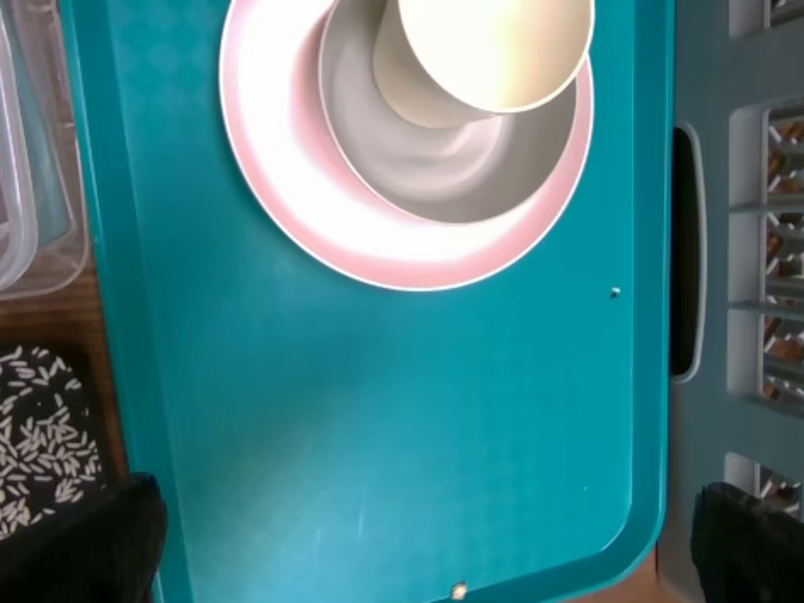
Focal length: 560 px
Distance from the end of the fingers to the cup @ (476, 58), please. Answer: The fingertips are 15.8 centimeters from the cup @ (476, 58).
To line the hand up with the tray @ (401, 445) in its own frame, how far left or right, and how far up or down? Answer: The in-plane displacement from the gripper axis to the tray @ (401, 445) amounts to 1.6 centimeters to the left and 13.2 centimeters down.
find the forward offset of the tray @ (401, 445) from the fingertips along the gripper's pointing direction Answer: It's 17.2 centimeters.
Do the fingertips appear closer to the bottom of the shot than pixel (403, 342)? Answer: Yes.
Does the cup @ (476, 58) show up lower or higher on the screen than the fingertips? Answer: In the photo, the cup @ (476, 58) appears higher than the fingertips.
